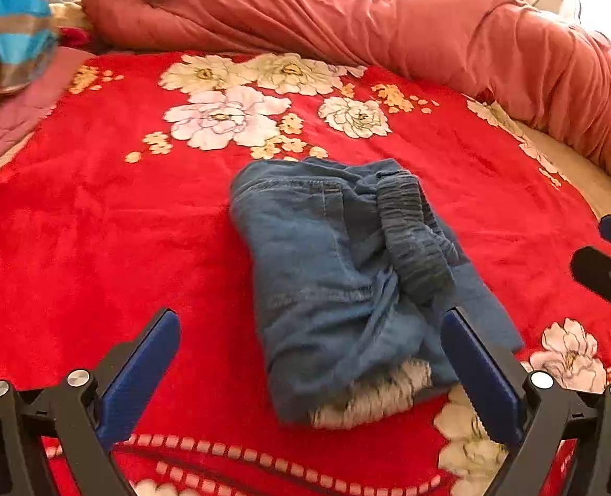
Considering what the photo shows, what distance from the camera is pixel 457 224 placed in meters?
0.31

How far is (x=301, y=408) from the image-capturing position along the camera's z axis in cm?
14.4

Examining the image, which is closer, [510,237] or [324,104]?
[510,237]

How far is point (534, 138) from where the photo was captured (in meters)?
0.54

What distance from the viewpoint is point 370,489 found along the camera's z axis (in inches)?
5.64

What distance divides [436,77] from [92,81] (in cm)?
65.7

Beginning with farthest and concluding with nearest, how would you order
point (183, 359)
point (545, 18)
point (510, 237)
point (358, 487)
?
point (545, 18) > point (510, 237) > point (183, 359) > point (358, 487)

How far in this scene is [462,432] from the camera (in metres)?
0.17

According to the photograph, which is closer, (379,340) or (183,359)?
(379,340)

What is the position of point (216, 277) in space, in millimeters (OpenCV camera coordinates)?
(-65, 22, 229)

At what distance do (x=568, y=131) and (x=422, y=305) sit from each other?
2.367 feet

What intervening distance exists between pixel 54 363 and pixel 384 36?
671mm

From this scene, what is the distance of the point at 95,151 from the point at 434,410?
0.41 metres

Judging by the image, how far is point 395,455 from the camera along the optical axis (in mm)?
158

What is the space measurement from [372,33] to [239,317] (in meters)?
0.56

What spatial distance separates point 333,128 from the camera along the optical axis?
1.289ft

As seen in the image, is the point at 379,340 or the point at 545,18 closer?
the point at 379,340

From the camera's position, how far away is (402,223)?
0.22 meters

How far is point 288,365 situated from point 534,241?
0.32m

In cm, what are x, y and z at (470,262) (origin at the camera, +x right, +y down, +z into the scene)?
(14.4, 1.5, 25.4)

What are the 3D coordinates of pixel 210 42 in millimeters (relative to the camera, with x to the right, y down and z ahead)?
(-195, -411, 532)

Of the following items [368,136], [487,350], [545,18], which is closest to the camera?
[487,350]

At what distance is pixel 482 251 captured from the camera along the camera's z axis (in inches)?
11.18
